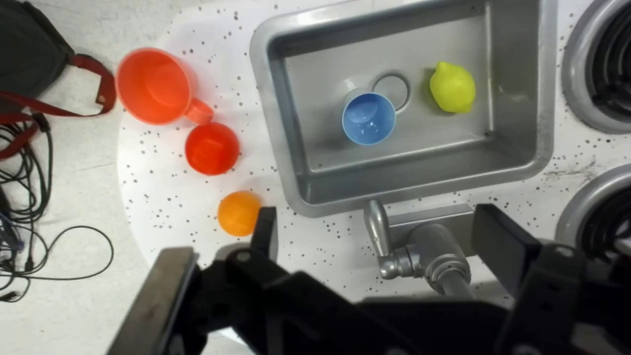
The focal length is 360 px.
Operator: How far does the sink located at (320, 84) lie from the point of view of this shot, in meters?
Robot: About 0.373 m.
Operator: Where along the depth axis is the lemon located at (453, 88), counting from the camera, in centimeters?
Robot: Its depth is about 34.9 cm.
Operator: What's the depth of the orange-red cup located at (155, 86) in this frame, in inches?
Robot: Roughly 12.3 in.
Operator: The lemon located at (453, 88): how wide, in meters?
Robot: Looks like 0.044 m.
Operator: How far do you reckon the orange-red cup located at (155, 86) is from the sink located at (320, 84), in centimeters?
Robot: Around 15.7 cm, point to point.
